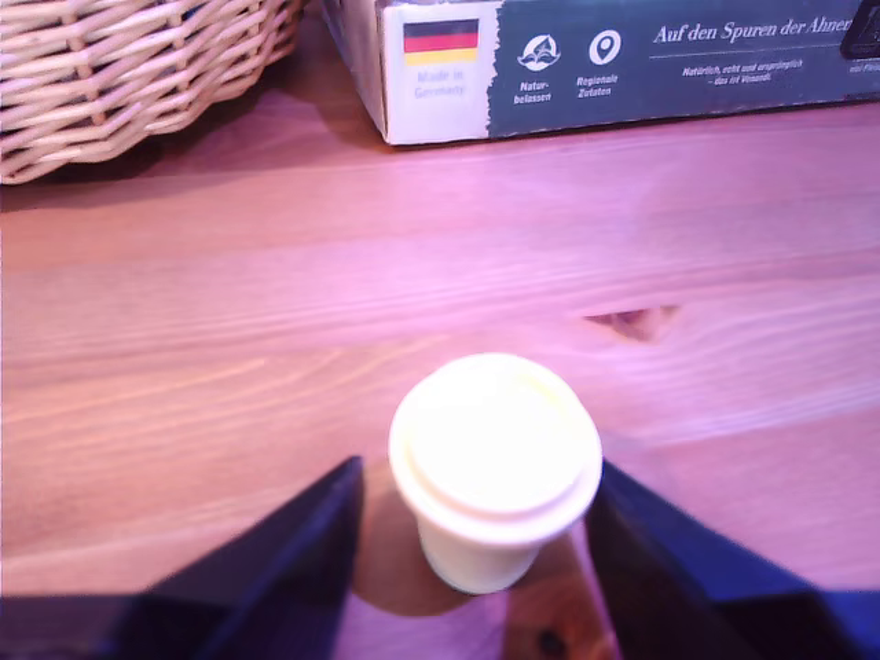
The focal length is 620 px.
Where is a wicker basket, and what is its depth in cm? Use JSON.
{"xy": [99, 74], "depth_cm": 19.5}
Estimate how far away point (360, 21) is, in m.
0.242
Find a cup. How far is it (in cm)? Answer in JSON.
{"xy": [497, 447], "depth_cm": 10.4}
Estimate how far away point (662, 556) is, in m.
0.089
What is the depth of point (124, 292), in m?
0.193
